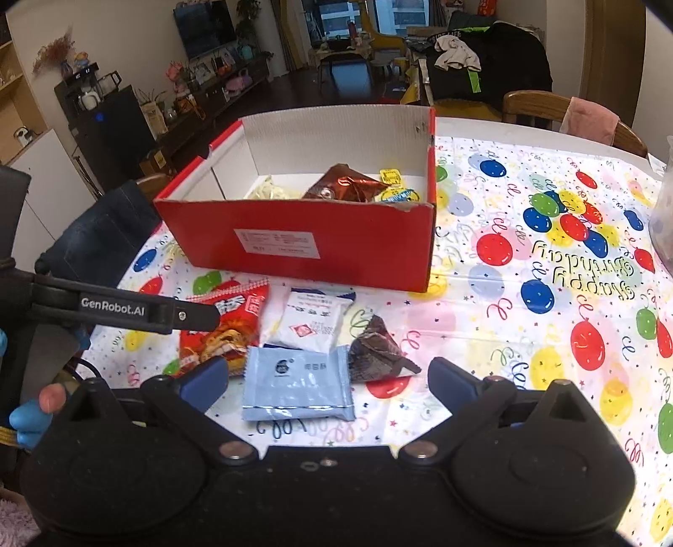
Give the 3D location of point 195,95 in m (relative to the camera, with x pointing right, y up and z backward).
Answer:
(-1.332, 1.884, -2.470)

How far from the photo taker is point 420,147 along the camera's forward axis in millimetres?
377

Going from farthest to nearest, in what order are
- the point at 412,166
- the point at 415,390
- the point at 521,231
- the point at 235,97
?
the point at 235,97, the point at 412,166, the point at 521,231, the point at 415,390

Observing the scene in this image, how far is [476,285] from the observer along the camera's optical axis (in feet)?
0.938

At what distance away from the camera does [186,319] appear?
7.27 inches

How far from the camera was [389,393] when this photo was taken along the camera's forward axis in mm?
239

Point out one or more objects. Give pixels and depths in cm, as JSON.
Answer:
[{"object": "red cardboard box", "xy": [295, 236], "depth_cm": 27.2}, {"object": "pale blue packet", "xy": [299, 383], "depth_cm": 22.7}, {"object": "dark garment", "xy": [97, 236], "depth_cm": 49.0}, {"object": "dark brown wrapper", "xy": [377, 354], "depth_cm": 22.6}, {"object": "red snack bag", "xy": [229, 328], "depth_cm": 26.4}, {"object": "white packet", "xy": [311, 320], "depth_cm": 27.6}]

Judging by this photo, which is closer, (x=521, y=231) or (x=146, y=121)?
(x=521, y=231)

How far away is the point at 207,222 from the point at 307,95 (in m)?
3.308

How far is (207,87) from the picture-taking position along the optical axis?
259.1cm

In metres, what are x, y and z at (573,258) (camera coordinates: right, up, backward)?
(0.280, 0.032, -0.279)

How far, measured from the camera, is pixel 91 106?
1.391 metres

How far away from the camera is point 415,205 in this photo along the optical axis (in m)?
0.211

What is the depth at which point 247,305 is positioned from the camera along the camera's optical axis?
285 mm

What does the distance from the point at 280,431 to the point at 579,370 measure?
0.269 meters

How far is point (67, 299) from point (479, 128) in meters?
0.646

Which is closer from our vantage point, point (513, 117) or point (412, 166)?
point (412, 166)

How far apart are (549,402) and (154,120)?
282.8cm
